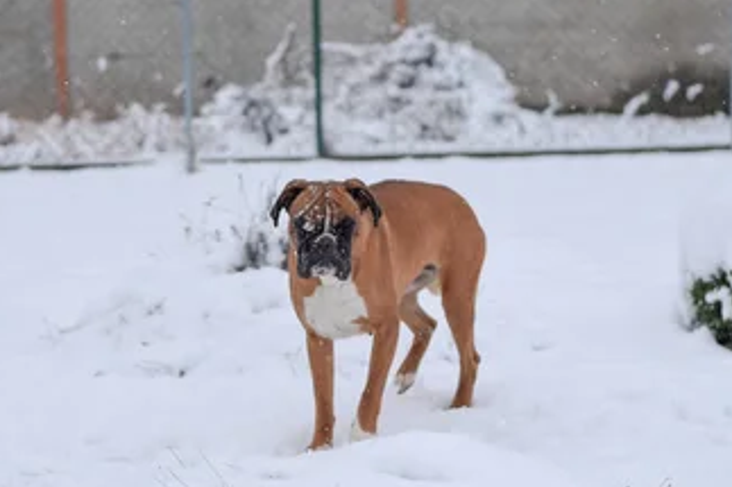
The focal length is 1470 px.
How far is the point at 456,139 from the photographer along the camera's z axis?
13147 millimetres

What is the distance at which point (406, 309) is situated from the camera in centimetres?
636

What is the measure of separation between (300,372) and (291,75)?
7.38 meters

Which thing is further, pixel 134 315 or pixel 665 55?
pixel 665 55

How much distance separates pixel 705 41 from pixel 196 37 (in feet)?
15.8

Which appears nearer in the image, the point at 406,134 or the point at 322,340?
the point at 322,340

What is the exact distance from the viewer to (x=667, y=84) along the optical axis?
551 inches

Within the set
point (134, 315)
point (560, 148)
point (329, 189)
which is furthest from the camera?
point (560, 148)

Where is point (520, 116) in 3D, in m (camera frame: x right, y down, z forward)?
(1.42, -1.17, 13.65)

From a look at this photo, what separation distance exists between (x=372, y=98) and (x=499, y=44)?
147 cm

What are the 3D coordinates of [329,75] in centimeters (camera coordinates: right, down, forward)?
(-34, -156, 1364)

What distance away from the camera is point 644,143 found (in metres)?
12.7

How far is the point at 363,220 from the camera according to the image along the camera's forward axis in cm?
521

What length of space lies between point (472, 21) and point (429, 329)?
7862mm

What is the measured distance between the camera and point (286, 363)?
22.6ft

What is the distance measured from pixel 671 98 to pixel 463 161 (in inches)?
123

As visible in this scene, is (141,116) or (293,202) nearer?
(293,202)

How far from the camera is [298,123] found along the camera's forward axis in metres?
13.0

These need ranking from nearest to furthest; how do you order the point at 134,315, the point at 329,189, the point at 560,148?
the point at 329,189 → the point at 134,315 → the point at 560,148

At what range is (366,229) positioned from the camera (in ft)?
17.2

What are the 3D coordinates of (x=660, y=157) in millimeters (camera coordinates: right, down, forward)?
(2329, -682, 11773)

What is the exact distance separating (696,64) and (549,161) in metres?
3.00

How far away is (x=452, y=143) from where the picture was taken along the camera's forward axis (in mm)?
12948
